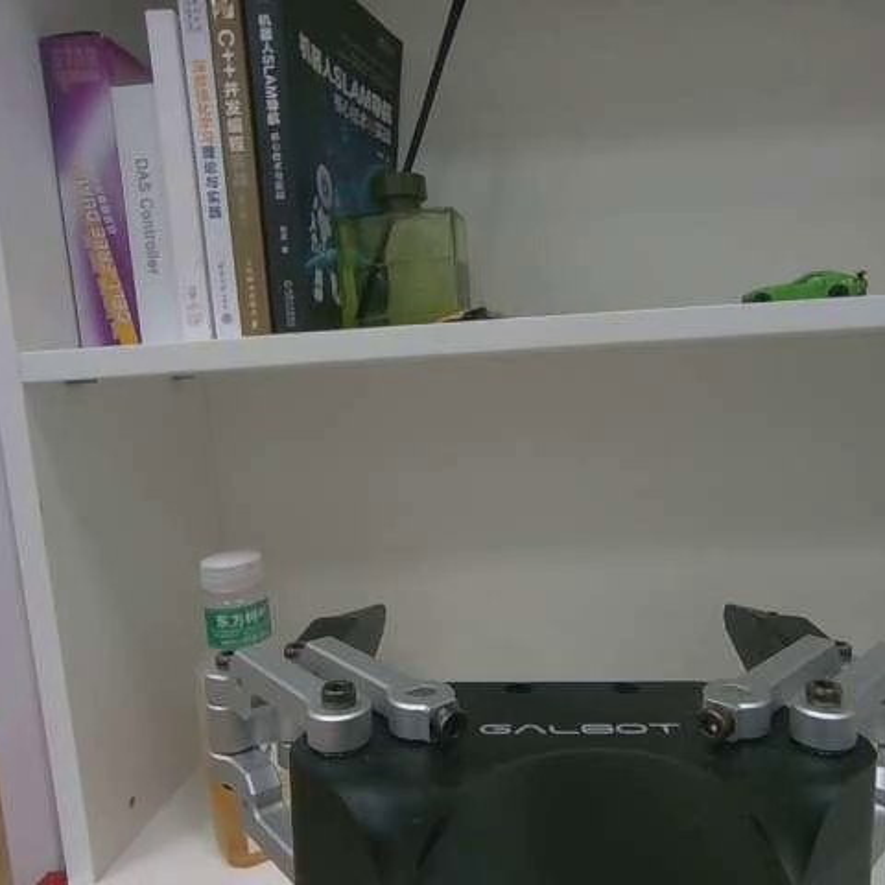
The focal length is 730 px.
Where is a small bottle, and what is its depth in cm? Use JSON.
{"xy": [402, 253], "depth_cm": 52.8}
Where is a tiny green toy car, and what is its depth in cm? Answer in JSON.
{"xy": [825, 284], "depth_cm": 48.7}
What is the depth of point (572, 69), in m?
0.625
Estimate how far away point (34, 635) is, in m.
0.450
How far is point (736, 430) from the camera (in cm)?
65.9
